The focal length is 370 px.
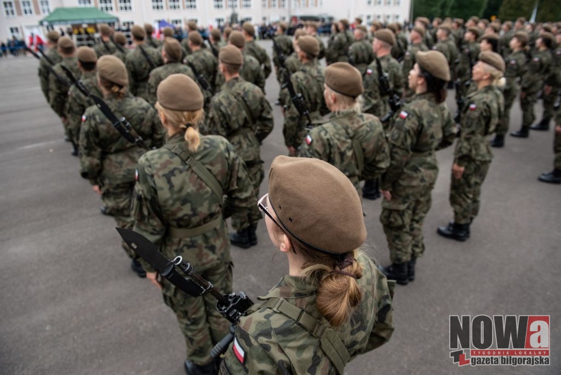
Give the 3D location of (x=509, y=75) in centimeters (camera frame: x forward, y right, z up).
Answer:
(789, 494, 242)

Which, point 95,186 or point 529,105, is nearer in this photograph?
point 95,186

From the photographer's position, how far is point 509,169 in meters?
6.61

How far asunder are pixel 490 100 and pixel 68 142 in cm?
821

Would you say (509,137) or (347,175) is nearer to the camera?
(347,175)

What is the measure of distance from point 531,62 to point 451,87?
5.55m

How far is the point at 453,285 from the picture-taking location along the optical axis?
12.2 ft

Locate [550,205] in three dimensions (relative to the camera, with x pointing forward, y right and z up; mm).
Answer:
(5328, 3931, -259)

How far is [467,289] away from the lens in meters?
3.67

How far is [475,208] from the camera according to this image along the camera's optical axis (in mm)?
4414

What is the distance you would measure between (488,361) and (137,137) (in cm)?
361

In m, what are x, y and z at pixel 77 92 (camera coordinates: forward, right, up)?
(4.87, -2.70, 1.26)

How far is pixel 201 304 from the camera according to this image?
104 inches

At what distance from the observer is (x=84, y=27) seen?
24.5m

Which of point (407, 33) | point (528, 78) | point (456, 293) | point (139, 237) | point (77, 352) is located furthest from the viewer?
point (407, 33)

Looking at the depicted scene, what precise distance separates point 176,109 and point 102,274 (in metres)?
2.50

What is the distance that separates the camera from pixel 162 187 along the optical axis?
7.57 ft

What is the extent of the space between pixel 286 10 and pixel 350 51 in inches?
1692

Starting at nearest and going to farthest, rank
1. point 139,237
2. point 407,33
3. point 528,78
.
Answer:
point 139,237 → point 528,78 → point 407,33

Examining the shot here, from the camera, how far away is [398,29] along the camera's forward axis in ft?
38.0

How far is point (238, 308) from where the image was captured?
164 centimetres

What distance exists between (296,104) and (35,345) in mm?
3485

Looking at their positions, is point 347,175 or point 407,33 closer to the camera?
point 347,175
